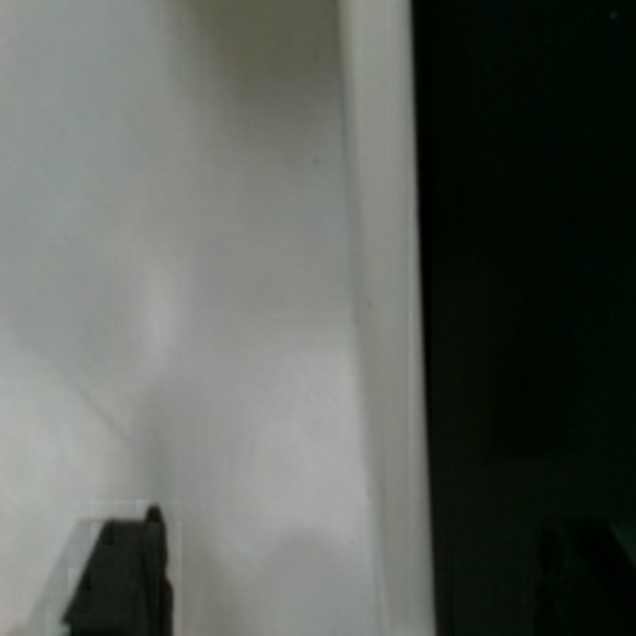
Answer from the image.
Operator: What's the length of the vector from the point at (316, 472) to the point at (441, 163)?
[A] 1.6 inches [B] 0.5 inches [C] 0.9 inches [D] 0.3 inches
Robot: A
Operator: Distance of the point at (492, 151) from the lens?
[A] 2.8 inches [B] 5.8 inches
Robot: A
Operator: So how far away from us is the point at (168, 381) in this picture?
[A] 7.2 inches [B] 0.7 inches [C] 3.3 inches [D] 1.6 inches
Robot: C
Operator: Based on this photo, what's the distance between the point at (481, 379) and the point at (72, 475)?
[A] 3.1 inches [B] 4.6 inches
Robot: A
